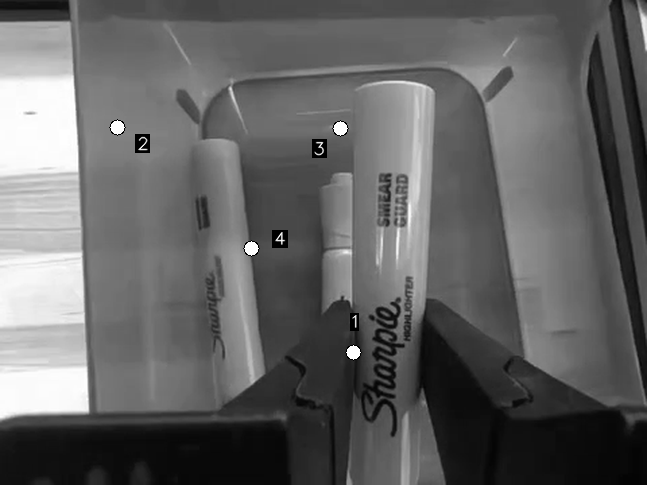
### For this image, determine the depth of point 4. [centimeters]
17.3

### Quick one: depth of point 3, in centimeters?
18.0

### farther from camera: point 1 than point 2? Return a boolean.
false

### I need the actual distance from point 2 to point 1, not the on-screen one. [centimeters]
14.3

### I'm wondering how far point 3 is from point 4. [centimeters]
6.1

